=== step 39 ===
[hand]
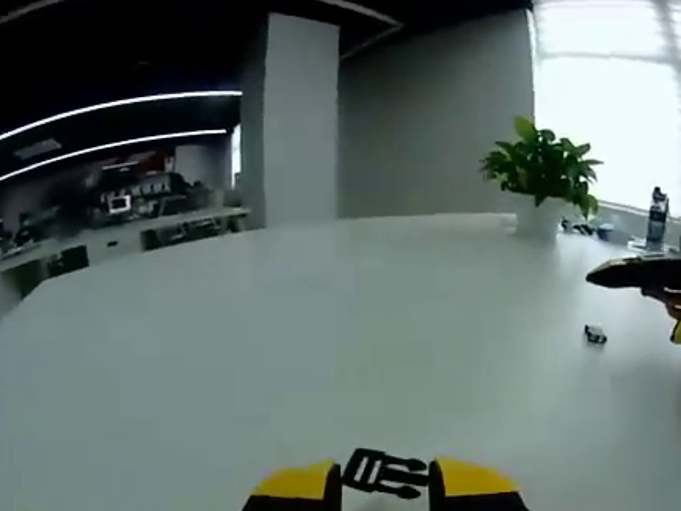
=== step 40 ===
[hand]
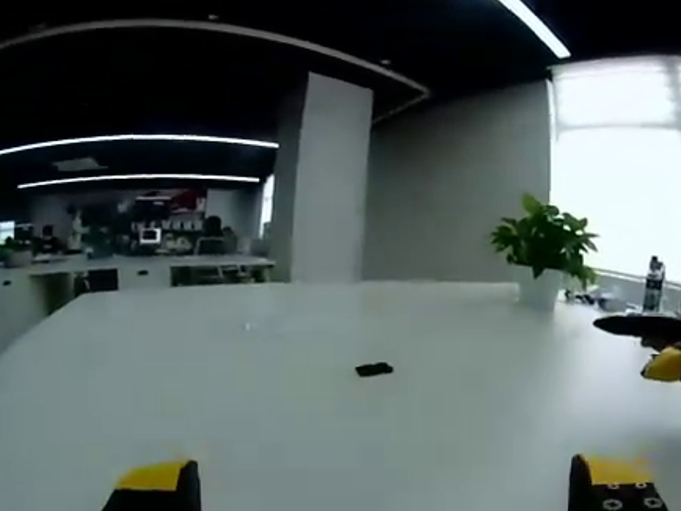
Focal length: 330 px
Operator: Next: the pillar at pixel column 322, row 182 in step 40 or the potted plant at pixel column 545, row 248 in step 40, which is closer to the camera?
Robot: potted plant
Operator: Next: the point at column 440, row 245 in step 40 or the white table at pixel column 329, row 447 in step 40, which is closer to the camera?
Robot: white table at pixel column 329, row 447 in step 40
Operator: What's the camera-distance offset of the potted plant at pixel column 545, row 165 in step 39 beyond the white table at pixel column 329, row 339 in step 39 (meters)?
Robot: 0.53
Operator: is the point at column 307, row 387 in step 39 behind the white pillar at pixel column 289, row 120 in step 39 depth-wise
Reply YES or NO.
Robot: NO
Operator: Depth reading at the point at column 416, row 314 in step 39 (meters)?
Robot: 0.32
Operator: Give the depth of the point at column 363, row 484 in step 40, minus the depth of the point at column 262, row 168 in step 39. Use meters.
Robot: -3.07
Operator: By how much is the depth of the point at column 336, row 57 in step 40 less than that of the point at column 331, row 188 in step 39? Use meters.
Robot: 0.80
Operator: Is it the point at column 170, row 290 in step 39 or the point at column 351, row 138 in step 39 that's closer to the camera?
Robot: point at column 170, row 290 in step 39
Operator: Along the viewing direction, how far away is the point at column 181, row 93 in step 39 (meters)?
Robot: 3.94
